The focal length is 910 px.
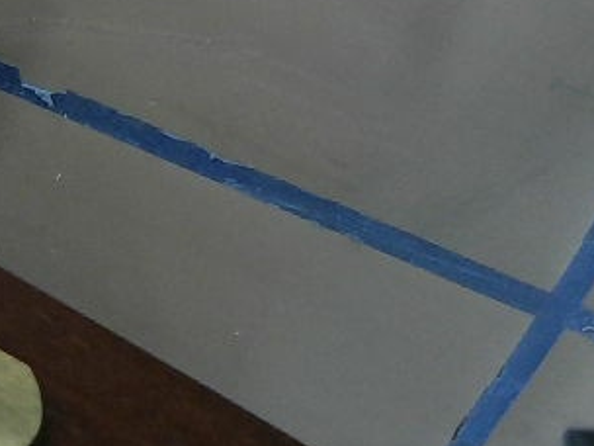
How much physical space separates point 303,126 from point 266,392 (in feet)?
0.34

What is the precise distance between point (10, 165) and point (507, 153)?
0.16 meters

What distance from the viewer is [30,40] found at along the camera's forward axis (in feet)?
0.91

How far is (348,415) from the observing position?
33.3cm

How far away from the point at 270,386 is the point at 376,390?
37mm

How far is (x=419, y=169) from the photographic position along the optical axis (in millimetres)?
285

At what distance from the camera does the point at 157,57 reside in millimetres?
277

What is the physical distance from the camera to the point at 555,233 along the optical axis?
0.29m

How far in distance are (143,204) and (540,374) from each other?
5.62 inches

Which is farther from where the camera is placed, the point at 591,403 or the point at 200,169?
the point at 591,403

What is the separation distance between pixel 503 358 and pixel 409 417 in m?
0.04

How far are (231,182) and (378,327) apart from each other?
0.07 m

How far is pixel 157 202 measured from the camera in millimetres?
301

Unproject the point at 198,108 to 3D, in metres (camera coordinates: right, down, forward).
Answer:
(-0.031, -0.036, 0.283)

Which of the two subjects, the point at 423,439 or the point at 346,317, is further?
the point at 423,439

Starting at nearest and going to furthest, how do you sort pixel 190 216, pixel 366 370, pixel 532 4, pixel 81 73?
pixel 532 4 < pixel 81 73 < pixel 190 216 < pixel 366 370

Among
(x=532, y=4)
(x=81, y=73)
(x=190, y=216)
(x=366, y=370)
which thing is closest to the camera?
(x=532, y=4)

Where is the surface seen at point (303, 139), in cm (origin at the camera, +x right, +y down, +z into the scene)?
(0.2, -2.6, 28.5)

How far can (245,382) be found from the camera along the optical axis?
33.2 centimetres

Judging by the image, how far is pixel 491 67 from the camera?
26.8 centimetres

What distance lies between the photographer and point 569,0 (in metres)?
0.26

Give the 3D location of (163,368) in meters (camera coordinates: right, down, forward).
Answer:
(-0.027, 0.029, 0.184)

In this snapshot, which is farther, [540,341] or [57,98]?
[540,341]
